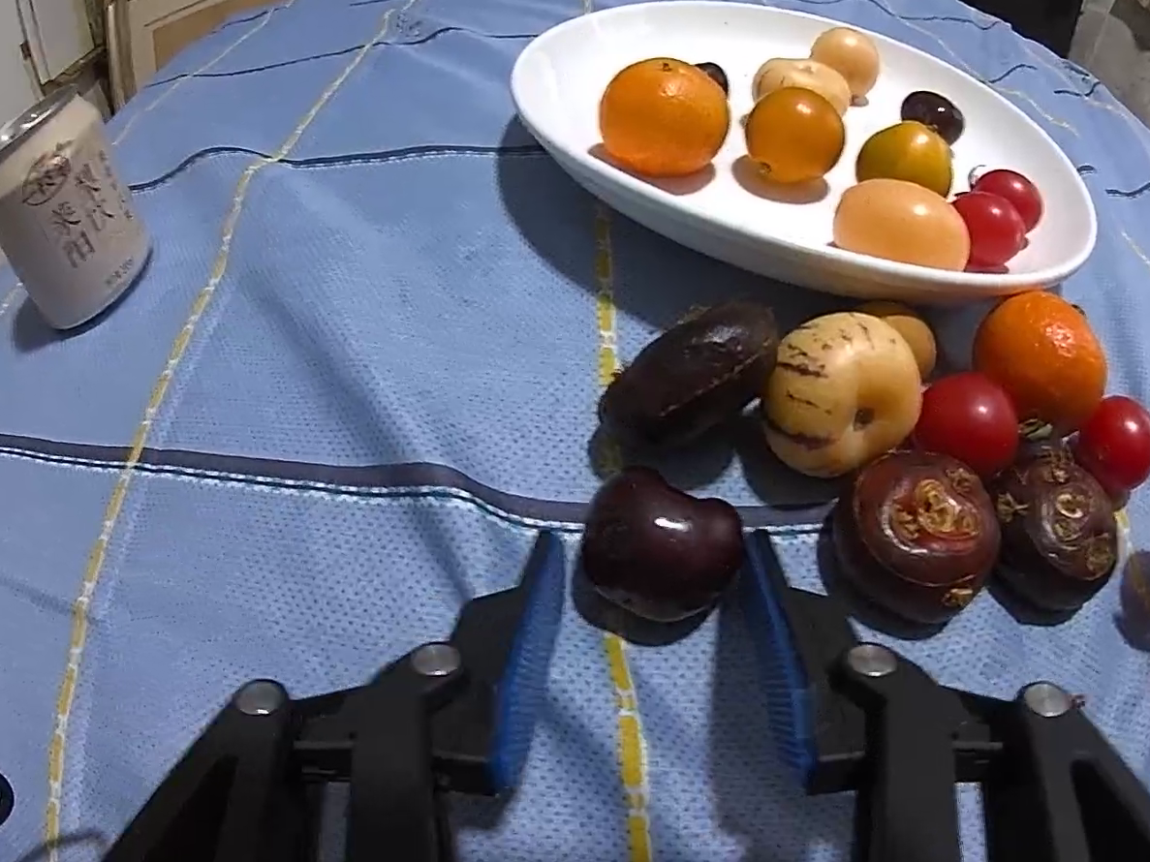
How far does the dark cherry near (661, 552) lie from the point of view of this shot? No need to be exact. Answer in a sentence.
It's about 11 cm away.
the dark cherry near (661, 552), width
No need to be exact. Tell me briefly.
3 cm
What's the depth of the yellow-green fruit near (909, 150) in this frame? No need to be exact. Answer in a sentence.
The camera is 18 cm from the yellow-green fruit near (909, 150).
